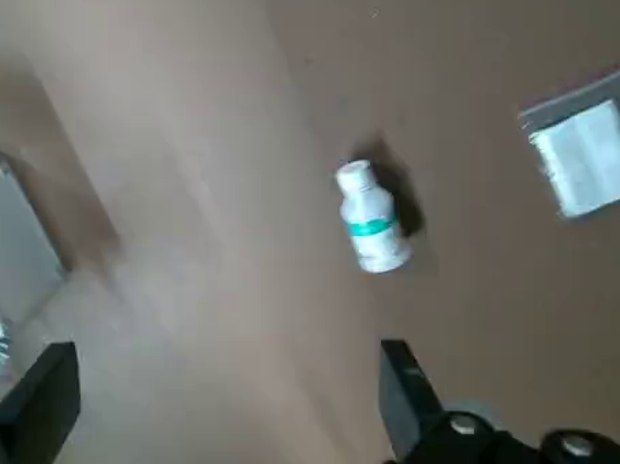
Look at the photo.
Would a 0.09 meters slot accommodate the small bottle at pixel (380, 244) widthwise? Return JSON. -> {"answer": true}
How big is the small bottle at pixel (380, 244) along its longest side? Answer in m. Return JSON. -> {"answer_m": 0.102}
